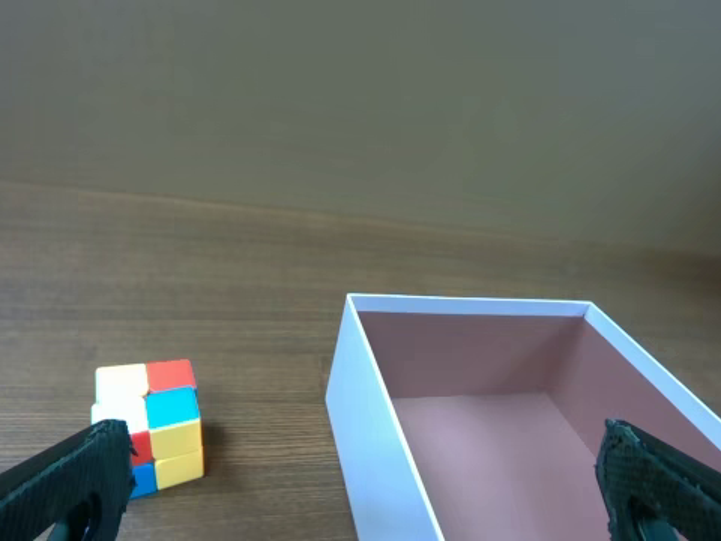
Question: Which is the more distant of the spot at (x=293, y=397) and the spot at (x=478, y=107)? Reply in plain English.
Answer: The spot at (x=478, y=107) is farther.

Question: Tell me the distance from the camera to the spot at (x=214, y=301). Reply in plain English.
Answer: Around 42.4 cm.

Question: Distance from camera to the spot at (x=272, y=120) minus distance to the spot at (x=254, y=317): what is it? Reply in plain English.
Answer: The gap is 14.9 cm.

